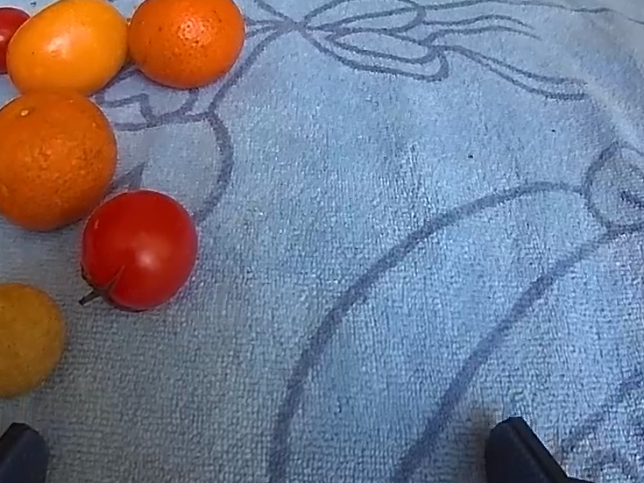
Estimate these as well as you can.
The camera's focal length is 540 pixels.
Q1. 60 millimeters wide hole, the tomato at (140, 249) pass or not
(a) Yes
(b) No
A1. (a) Yes

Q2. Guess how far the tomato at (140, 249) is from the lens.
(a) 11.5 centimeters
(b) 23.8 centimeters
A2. (a) 11.5 centimeters

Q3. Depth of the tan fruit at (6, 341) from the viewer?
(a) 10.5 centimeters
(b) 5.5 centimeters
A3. (a) 10.5 centimeters

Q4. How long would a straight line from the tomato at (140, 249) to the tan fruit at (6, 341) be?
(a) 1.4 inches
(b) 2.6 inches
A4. (a) 1.4 inches

